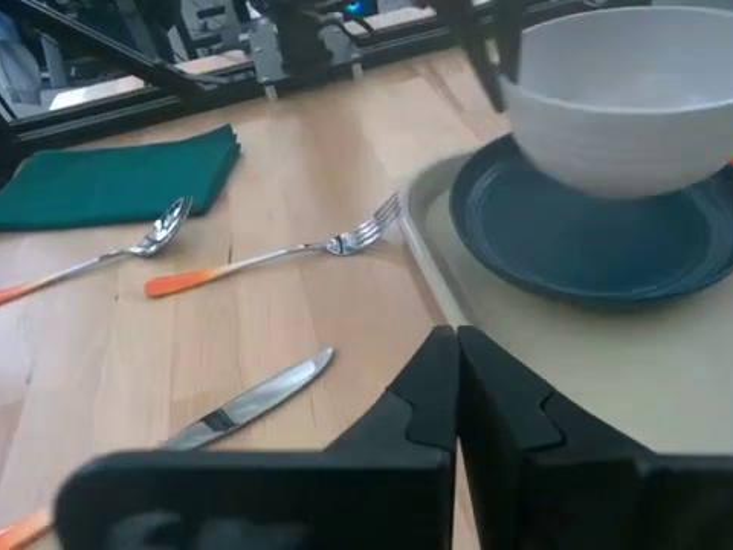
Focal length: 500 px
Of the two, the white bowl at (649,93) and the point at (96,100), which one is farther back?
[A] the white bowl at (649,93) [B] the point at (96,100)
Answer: [B]
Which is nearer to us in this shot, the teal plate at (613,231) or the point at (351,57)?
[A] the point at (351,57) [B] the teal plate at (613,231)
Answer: [B]
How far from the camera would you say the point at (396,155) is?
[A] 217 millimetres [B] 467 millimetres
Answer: [B]
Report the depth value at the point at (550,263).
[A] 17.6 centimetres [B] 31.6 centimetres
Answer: [B]
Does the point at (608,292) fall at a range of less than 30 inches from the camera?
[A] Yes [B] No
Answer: [A]
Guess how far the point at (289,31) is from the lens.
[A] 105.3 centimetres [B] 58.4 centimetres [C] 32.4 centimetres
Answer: [B]
